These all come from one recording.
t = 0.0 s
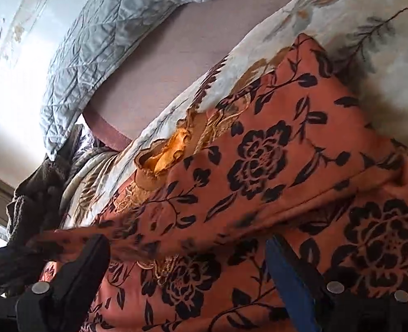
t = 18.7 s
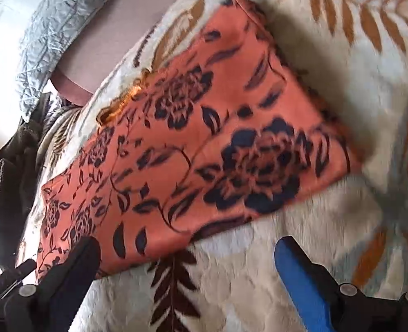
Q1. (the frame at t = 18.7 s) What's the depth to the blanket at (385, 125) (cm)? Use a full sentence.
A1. The blanket at (385, 125) is at a depth of 12.0 centimetres.

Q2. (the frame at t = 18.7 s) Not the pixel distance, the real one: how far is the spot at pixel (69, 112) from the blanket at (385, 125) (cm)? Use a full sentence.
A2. The blanket at (385, 125) lies at a distance from the spot at pixel (69, 112) of about 84.3 centimetres.

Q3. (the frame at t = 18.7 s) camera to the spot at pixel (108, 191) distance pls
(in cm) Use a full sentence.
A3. The photo places the spot at pixel (108, 191) at a depth of 26.3 centimetres.

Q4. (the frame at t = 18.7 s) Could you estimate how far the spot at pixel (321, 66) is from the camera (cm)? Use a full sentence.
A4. Seen from the camera, the spot at pixel (321, 66) lies at a depth of 16.9 centimetres.

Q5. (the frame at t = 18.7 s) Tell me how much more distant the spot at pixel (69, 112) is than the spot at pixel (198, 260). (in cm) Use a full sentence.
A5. Taking the spot at pixel (198, 260) as the reference, the spot at pixel (69, 112) is farther away by 55.6 centimetres.

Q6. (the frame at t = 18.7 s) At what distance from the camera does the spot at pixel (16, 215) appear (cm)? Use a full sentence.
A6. The spot at pixel (16, 215) appears at a camera distance of 65.7 centimetres.

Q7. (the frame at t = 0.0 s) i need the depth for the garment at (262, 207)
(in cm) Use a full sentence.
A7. The garment at (262, 207) lies at roughly 18.2 centimetres from the camera.

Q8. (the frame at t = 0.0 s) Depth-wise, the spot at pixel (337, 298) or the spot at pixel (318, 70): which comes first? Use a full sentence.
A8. Of the spot at pixel (337, 298) and the spot at pixel (318, 70), the one in front from the camera's view is the spot at pixel (337, 298).

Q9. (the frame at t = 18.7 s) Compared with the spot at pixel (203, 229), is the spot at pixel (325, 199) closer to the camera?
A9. yes

